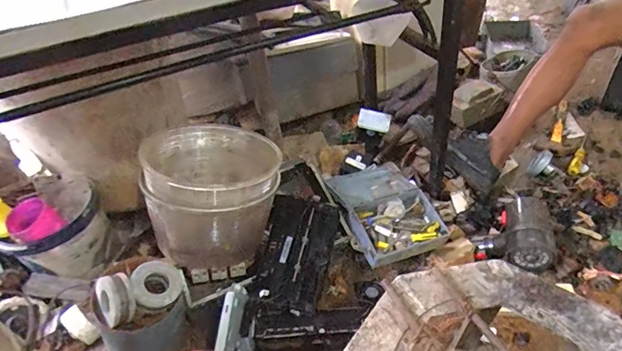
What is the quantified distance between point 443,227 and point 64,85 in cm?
84.7

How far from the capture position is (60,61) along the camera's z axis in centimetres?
59.3

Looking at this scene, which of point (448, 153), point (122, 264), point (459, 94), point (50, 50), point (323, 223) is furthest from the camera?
point (459, 94)

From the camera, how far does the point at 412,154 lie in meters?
1.29

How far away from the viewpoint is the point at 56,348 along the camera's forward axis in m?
0.94

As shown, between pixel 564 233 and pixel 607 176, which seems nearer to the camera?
pixel 564 233

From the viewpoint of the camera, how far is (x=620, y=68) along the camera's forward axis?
4.321 feet

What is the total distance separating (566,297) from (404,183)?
554 mm

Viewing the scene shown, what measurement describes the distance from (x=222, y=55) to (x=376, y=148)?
27.44 inches

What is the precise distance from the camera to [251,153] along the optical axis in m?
1.07

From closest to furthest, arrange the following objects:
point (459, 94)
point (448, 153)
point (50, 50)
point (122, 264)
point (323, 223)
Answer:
point (50, 50) → point (122, 264) → point (323, 223) → point (448, 153) → point (459, 94)

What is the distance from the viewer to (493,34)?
1.87 meters

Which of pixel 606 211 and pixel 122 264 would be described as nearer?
pixel 122 264

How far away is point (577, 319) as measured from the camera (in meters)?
0.56

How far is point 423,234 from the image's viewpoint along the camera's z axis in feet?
3.27

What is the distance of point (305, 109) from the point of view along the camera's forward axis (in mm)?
1496

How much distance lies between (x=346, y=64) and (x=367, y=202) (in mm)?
577

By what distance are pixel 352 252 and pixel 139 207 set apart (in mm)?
616

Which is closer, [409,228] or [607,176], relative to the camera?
[409,228]

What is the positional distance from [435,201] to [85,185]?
35.03 inches

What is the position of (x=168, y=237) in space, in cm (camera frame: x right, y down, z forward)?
(-29.9, 13.1, 91.1)

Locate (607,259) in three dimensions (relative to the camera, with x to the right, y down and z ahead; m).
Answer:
(0.711, 0.202, 0.972)

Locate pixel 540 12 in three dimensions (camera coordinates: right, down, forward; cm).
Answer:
(117.3, -83.1, 209.3)
